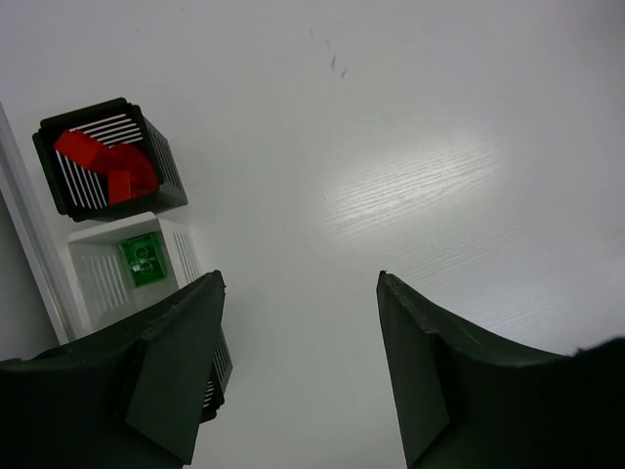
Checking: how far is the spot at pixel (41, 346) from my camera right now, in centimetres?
~42.9 centimetres
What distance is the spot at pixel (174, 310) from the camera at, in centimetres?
~10.4 centimetres
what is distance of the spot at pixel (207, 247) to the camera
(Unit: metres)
~0.411 metres
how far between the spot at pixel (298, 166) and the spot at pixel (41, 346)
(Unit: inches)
~14.0 inches
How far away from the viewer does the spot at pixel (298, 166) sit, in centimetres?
~42.4 centimetres
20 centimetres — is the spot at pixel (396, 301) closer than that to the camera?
yes
